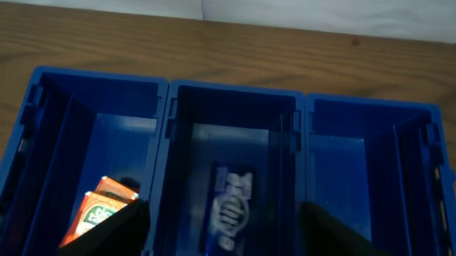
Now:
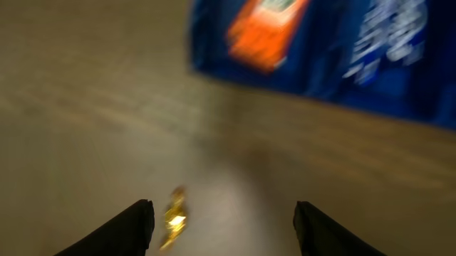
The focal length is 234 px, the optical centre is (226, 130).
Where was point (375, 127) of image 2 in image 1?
out of view
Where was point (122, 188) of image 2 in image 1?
out of view
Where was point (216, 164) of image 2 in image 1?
out of view
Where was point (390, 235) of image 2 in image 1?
out of view
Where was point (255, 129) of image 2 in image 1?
out of view
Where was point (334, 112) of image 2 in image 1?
out of view
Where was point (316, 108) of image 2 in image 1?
out of view
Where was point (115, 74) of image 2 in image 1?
out of view
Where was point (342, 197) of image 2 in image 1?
out of view
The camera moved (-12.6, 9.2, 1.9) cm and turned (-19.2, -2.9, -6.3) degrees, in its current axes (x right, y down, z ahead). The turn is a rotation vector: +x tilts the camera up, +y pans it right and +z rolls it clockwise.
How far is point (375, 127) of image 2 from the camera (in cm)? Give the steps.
Same point in image 1: out of view, so can't triangulate
Estimated depth ≈ 21.9 cm
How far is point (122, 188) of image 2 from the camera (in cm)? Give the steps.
Same point in image 1: out of view, so can't triangulate
Estimated depth ≈ 22.0 cm
